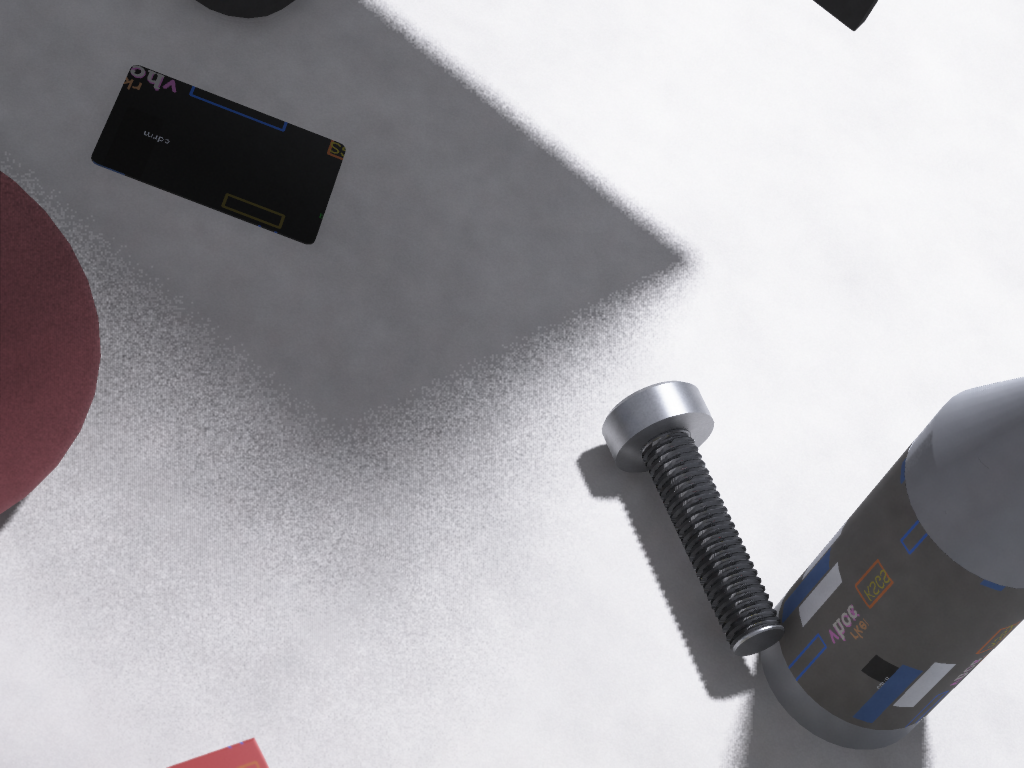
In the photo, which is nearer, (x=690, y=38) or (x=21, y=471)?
(x=21, y=471)

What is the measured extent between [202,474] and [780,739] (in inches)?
8.47

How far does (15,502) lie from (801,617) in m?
0.262

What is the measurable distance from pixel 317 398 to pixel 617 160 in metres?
0.188

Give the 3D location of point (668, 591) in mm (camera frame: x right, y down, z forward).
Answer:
(55, 72, 789)

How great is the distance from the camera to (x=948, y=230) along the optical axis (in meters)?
0.948

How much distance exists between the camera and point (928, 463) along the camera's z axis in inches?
27.21

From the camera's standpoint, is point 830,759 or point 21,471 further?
point 830,759

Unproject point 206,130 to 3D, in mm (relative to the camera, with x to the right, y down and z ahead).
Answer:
(-114, -94, 841)

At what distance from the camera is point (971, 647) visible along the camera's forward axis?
0.723 m

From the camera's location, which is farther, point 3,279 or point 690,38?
point 690,38

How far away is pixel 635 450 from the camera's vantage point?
2.621 feet

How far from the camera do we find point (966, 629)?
71.3 centimetres

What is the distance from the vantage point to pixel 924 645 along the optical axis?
0.722m

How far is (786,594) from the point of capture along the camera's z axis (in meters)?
0.785

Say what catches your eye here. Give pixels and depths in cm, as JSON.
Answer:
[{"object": "card", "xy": [220, 154], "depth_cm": 83.7}]

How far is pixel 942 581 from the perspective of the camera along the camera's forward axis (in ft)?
2.294

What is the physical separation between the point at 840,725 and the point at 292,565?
0.633 ft
